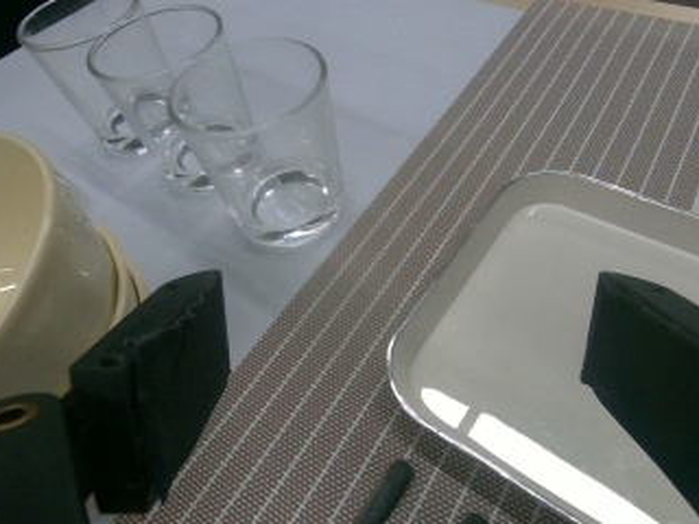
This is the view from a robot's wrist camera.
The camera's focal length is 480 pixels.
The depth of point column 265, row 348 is 230 mm.
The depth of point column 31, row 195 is 168 mm.
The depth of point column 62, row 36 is 306 mm.
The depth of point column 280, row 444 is 201 mm.
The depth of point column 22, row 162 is 155 mm.
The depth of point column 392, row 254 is 250 mm.
